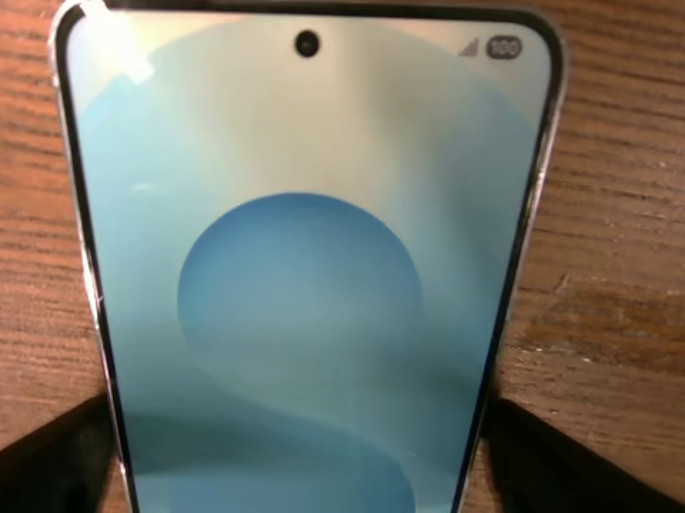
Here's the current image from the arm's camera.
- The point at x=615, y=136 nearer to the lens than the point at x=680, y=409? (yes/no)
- yes
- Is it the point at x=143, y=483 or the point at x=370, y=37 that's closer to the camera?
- the point at x=370, y=37
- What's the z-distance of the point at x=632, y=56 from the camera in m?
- 0.07 metres
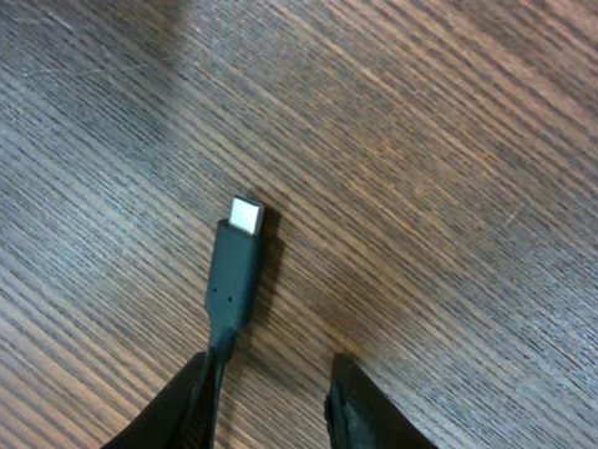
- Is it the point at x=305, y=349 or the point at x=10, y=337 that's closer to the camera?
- the point at x=305, y=349
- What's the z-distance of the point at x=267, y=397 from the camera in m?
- 0.11 metres
